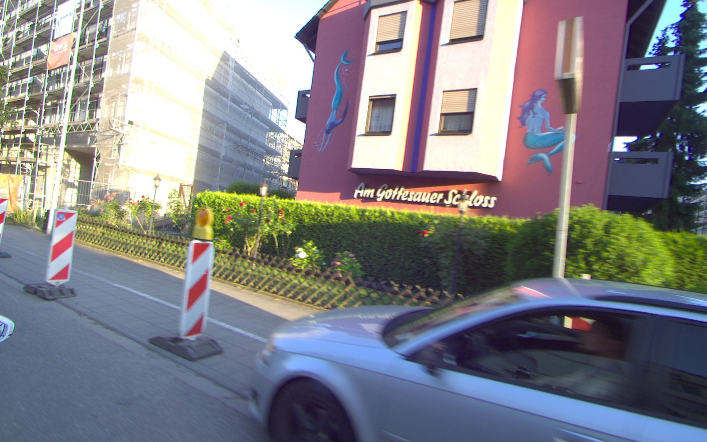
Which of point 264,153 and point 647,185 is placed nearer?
point 647,185

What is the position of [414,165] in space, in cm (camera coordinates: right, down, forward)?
(200, -210, 1218)

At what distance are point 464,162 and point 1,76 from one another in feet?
104

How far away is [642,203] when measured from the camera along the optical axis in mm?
11843

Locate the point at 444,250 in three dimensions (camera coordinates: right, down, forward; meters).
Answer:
(1.86, 0.40, 7.58)

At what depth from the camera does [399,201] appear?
525 inches

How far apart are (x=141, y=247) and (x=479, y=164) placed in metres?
10.7

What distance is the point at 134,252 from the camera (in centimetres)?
1004

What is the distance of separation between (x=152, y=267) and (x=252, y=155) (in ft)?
63.3

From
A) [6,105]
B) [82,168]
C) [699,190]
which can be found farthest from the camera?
[6,105]

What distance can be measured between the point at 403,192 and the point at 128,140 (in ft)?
42.8

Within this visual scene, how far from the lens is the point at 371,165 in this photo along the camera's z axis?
12.5m

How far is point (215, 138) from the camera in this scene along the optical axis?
22798 mm

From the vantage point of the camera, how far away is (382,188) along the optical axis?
1355 centimetres

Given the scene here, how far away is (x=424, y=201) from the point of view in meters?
12.7

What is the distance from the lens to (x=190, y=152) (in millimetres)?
22390

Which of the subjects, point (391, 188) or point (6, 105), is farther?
point (6, 105)

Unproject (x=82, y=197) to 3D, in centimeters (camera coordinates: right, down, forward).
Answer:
(-1823, -215, 2430)

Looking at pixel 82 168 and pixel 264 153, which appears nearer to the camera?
pixel 82 168

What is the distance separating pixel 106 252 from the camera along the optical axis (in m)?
10.6

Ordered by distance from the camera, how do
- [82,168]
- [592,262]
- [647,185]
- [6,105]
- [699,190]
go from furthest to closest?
[6,105] → [82,168] → [699,190] → [647,185] → [592,262]

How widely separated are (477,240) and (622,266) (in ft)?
8.07

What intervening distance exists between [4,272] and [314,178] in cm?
1026
